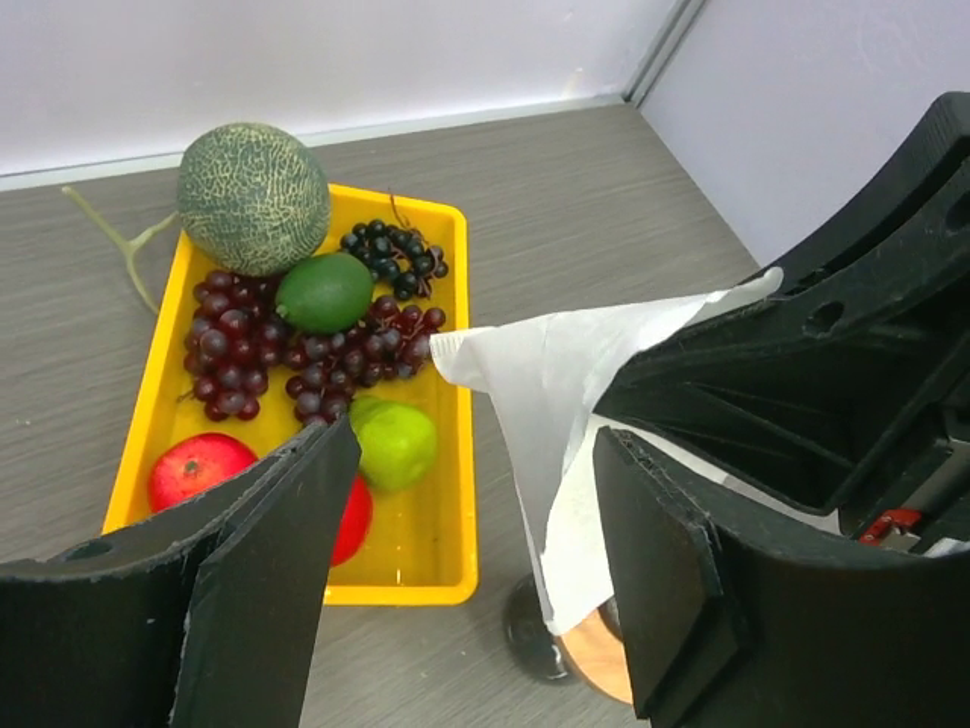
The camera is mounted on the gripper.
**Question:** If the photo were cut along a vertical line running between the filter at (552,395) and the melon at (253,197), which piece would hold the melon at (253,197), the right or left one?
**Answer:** Left

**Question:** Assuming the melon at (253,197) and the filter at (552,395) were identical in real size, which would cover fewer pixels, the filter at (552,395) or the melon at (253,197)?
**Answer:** The melon

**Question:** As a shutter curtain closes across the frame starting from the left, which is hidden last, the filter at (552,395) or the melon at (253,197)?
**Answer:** The filter

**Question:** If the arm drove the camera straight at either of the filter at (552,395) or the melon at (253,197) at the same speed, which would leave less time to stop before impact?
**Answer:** The filter

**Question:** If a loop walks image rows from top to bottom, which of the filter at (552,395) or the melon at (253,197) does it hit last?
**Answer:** The filter

